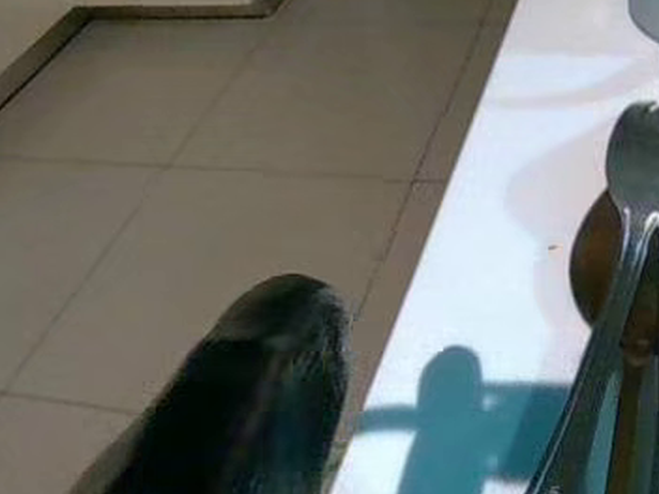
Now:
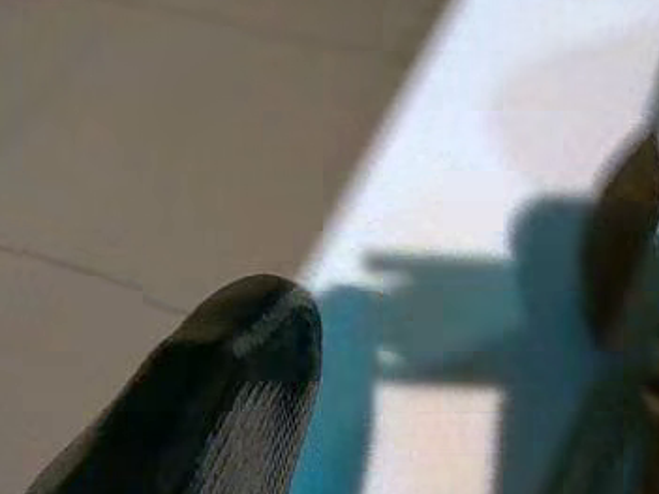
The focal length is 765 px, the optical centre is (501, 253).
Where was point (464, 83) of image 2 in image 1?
[480, 180]
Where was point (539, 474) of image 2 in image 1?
[560, 408]
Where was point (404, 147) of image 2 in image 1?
[445, 226]
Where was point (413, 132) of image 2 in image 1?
[450, 216]
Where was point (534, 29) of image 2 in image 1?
[523, 138]
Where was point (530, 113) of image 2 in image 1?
[527, 193]
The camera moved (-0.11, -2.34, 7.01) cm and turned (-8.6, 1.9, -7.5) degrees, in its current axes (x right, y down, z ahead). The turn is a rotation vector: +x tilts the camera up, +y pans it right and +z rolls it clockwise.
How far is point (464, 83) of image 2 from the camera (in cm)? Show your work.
Same point in image 1: (480, 180)
Lens distortion: small
With the camera's turn undone = (480, 180) rotated by (8.6, -1.9, 7.5) degrees = (471, 58)
Parallax in y = 58 - 83 = -25 px
Pixels from centre = 58 - 253 = -195 px
Depth = (focal length * move down - pixels from centre * move ahead) / parallax = (765 * (-2.34) - (-195) * 7.01) / (-25) = (-1790.1 - (-1366.95)) / (-25) = -423.15 / (-25) = 16.9 cm
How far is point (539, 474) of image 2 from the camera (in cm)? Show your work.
Same point in image 1: (560, 408)
Lens distortion: small
With the camera's turn undone = (560, 408) rotated by (8.6, -1.9, 7.5) degrees = (521, 296)
Parallax in y = 296 - 474 = -178 px
Pixels from centre = 296 - 253 = 43 px
Depth = (focal length * move down - pixels from centre * move ahead) / parallax = (765 * (-2.34) - 43 * 7.01) / (-178) = (-1790.1 - 301.43) / (-178) = -2091.53 / (-178) = 11.8 cm
